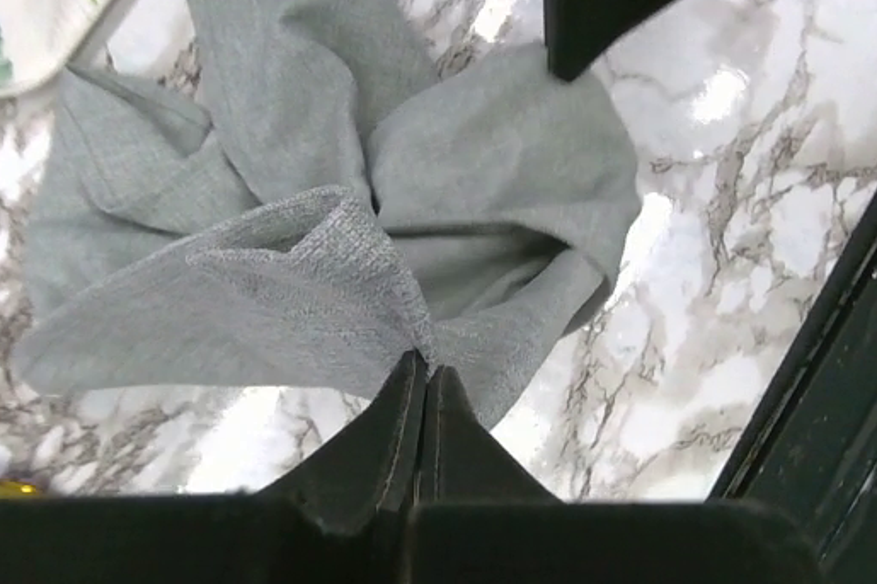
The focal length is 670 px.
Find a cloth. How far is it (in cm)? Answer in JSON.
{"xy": [353, 261], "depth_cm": 15.8}
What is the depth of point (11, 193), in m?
0.352
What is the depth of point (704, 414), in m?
0.391
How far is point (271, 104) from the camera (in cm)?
33.6
